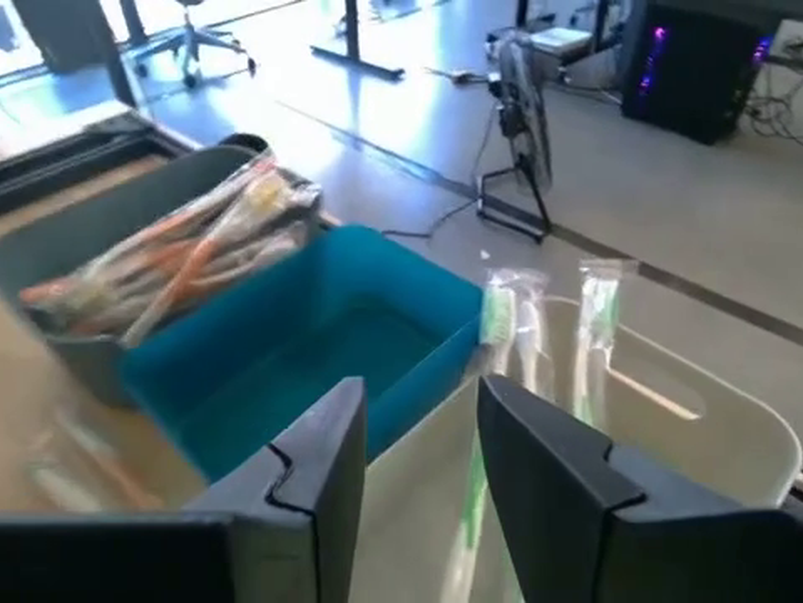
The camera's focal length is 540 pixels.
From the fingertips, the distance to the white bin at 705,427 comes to 215 millimetres.
